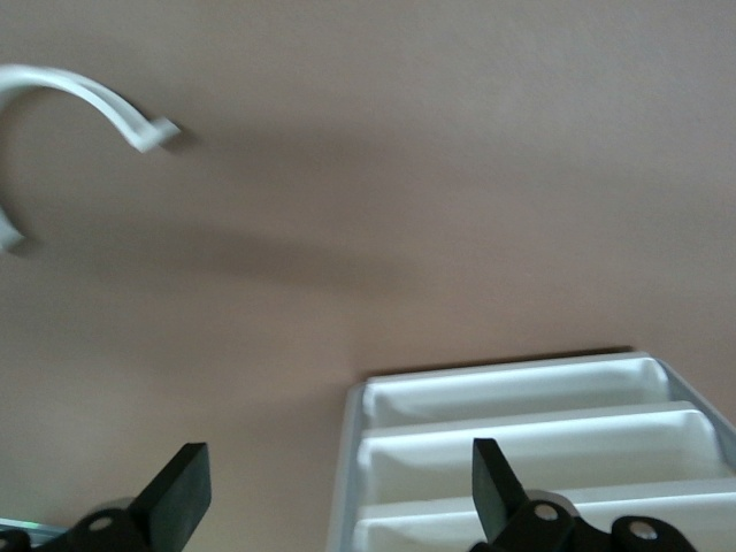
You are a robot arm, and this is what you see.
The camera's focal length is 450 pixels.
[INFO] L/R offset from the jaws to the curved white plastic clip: Left 0.15 m.
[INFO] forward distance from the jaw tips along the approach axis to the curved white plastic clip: 0.17 m.
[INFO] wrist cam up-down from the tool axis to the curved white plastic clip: Up 0.15 m.
